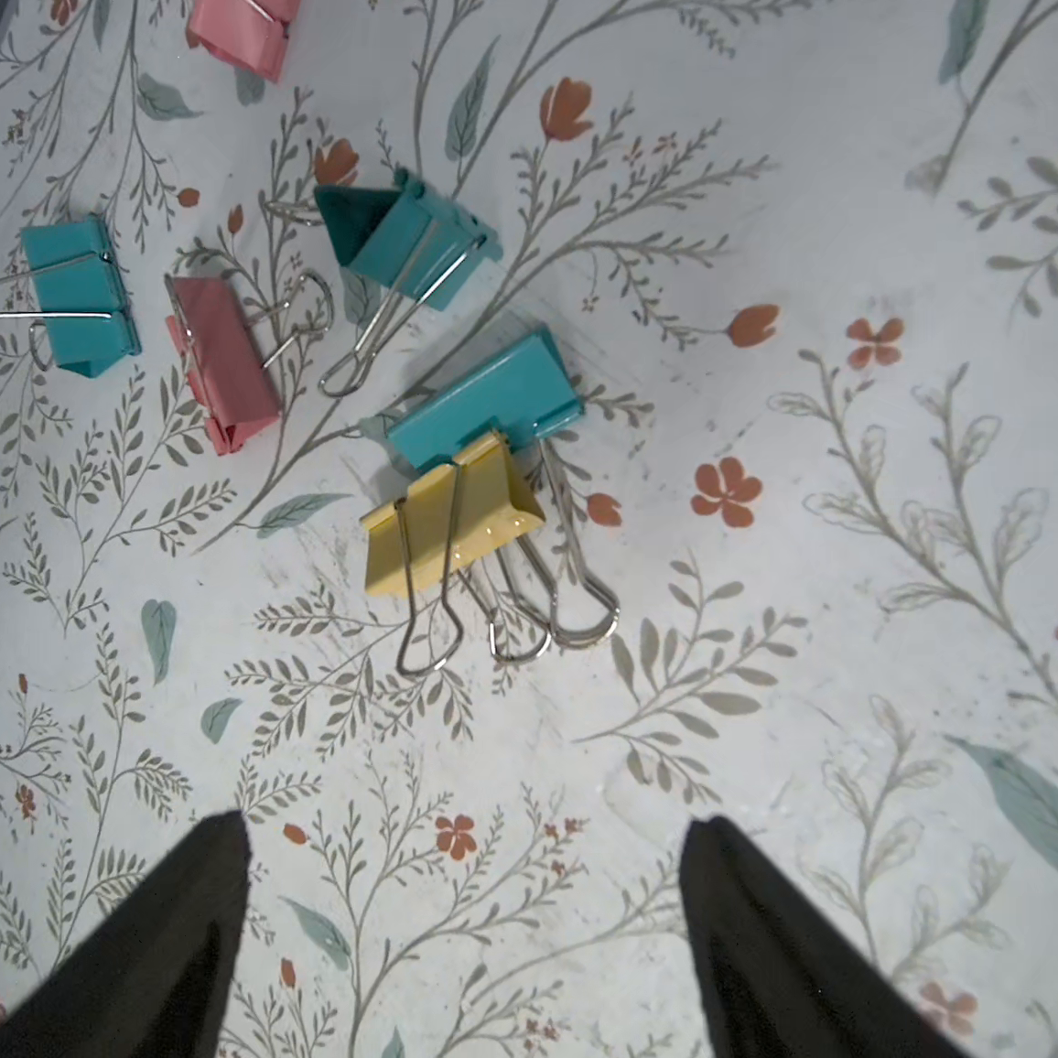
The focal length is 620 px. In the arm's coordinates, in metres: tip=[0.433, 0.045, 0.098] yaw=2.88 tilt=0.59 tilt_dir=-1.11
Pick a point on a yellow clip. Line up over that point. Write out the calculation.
Yellow clip: at (500, 506)
Spot straight below the gripper: (597, 682)
Error right in the picture ~ -0.020 m
Error up in the picture ~ 0.046 m
Picture right, in the arm's axes = (cos(yaw), sin(yaw)) = (cos(2.88), sin(2.88)) = (-0.966, 0.259)
Picture up, in the arm's axes = (-sin(yaw), cos(yaw)) = (-0.259, -0.966)
Move = error right * picture right + error up * picture up = -0.020 * (-0.966, 0.259) + 0.046 * (-0.259, -0.966) = (0.007, -0.050) m
New position = tip + move = (0.433, 0.045) + (0.007, -0.050) = (0.440, -0.005) m
Distance to move = sqrt(0.007**2 + (-0.050)**2) = 0.050 m
Lined up before moving (within 0.02 m)? 0.050 >= 0.02, so no
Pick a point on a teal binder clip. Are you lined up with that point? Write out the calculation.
Teal binder clip: at (72, 270)
Spot straight below the gripper: (597, 682)
Error right in the picture ~ -0.189 m
Error up in the picture ~ 0.122 m
Picture right, in the arm's axes = (cos(yaw), sin(yaw)) = (cos(2.88), sin(2.88)) = (-0.966, 0.259)
Picture up, in the arm's axes = (-sin(yaw), cos(yaw)) = (-0.259, -0.966)
Move = error right * picture right + error up * picture up = -0.189 * (-0.966, 0.259) + 0.122 * (-0.259, -0.966) = (0.151, -0.167) m
New position = tip + move = (0.433, 0.045) + (0.151, -0.167) = (0.584, -0.122) m
Distance to move = sqrt(0.151**2 + (-0.167)**2) = 0.225 m
Lined up (within 0.02 m)? 0.225 >= 0.02, so no
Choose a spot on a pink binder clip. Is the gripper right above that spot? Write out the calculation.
Pink binder clip: at (232, 7)
Spot straight below the gripper: (597, 682)
Error right in the picture ~ -0.110 m
Error up in the picture ~ 0.187 m
Picture right, in the arm's axes = (cos(yaw), sin(yaw)) = (cos(2.88), sin(2.88)) = (-0.966, 0.259)
Picture up, in the arm's axes = (-sin(yaw), cos(yaw)) = (-0.259, -0.966)
Move = error right * picture right + error up * picture up = -0.110 * (-0.966, 0.259) + 0.187 * (-0.259, -0.966) = (0.058, -0.209) m
New position = tip + move = (0.433, 0.045) + (0.058, -0.209) = (0.491, -0.164) m
Distance to move = sqrt(0.058**2 + (-0.209)**2) = 0.217 m
Lined up (within 0.02 m)? 0.217 >= 0.02, so no
